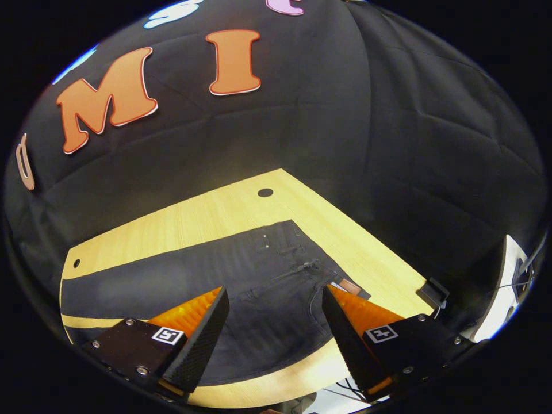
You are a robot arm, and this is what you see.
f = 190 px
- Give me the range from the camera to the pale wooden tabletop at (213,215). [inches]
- Approximately 21.4 inches
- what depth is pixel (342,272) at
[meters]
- Approximately 0.343 meters
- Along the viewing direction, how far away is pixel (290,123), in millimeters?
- Approximately 614 millimeters
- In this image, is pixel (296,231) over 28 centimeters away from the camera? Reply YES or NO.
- YES
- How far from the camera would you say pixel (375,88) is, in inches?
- Approximately 19.2 inches
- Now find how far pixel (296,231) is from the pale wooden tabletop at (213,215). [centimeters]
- Approximately 26.0 centimeters
